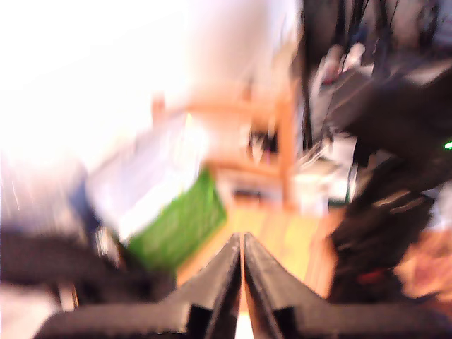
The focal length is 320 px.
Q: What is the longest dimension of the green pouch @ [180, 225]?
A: The object referred to as the green pouch @ [180, 225] is roughly 16.9 centimeters long.
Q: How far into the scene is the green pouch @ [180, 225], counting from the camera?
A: The distance between the lens and the green pouch @ [180, 225] is 49.5 centimeters.
